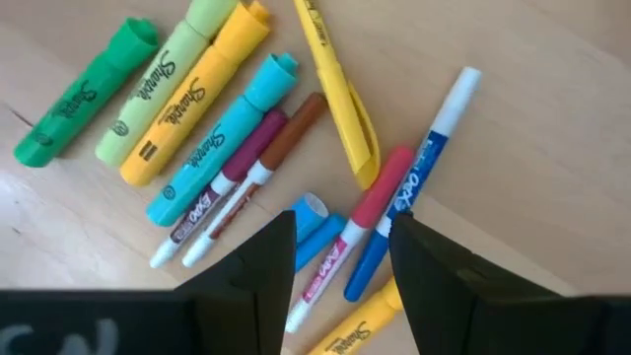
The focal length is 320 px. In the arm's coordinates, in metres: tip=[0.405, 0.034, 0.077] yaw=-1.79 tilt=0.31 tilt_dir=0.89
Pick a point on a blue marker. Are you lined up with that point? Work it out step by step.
Blue marker: pixel (458, 98)
Spot straight below the gripper: (371, 186)
Error right in the picture ≈ 0.040 m
Error up in the picture ≈ 0.047 m
Picture right, in the arm's axes = (cos(yaw), sin(yaw)) = (cos(-1.79), sin(-1.79)) = (-0.217, -0.976)
Picture up, in the arm's axes = (-sin(yaw), cos(yaw)) = (0.976, -0.217)
Move = error right × picture right + error up × picture up = 0.040 × (-0.217, -0.976) + 0.047 × (0.976, -0.217) = (0.037, -0.049) m
Target = tip + move = (0.405, 0.034) + (0.037, -0.049) = (0.442, -0.015) m
Distance to move = √(0.037² + (-0.049)²) = 0.061 m
Lined up (within 0.02 m)? 0.061 ≥ 0.02, so no
